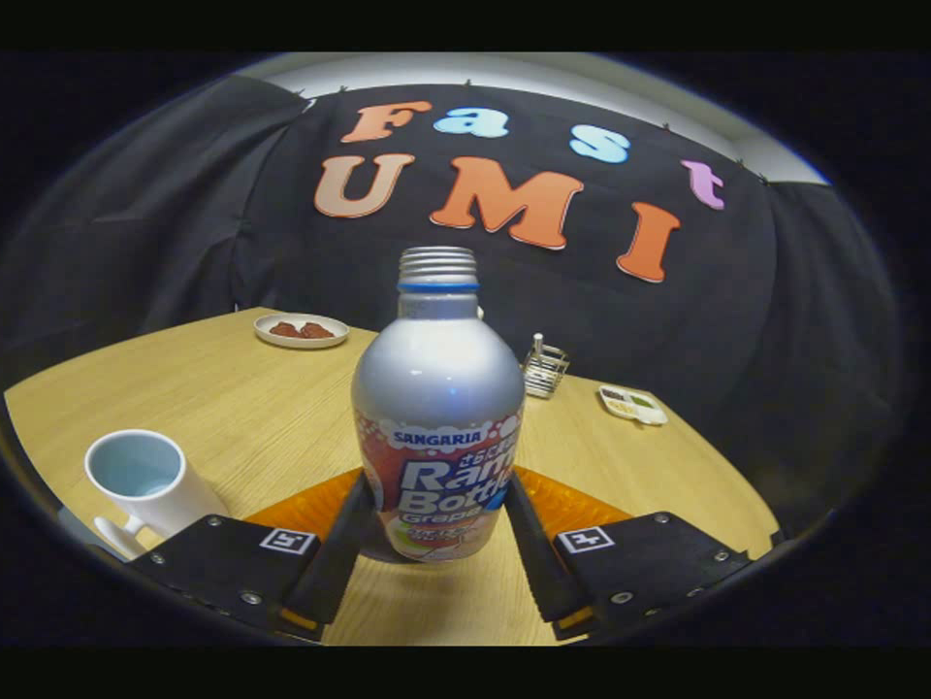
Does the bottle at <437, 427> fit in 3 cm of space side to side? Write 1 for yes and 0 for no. 0
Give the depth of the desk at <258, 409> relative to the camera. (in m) 0.331 m
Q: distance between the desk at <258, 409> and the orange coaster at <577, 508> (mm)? 354 mm
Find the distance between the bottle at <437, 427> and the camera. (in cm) 9.5 cm
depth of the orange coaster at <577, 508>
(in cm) 9.5 cm
